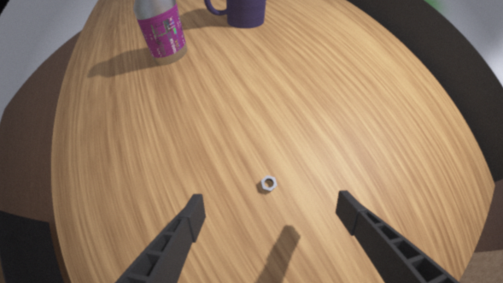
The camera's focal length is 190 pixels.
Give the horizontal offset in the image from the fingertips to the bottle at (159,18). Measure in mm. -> 124 mm to the left
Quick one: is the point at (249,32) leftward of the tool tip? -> yes
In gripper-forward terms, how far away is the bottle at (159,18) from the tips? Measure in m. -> around 0.088 m
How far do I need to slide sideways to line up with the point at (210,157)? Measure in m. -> 0.055 m to the left
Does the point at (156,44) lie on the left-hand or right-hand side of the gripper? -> left
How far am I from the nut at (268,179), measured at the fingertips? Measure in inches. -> around 1.9 in
